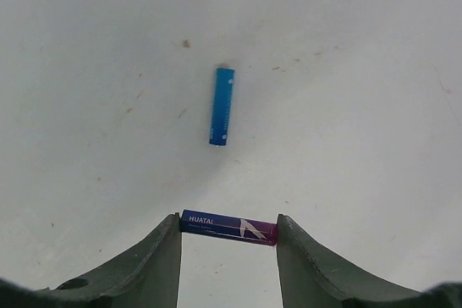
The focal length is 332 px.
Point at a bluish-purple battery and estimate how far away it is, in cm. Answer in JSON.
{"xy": [229, 228], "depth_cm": 15.3}
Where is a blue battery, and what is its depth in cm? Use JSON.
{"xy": [223, 106], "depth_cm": 18.7}
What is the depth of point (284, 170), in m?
0.23
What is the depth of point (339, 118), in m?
0.23
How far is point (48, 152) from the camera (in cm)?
16.9
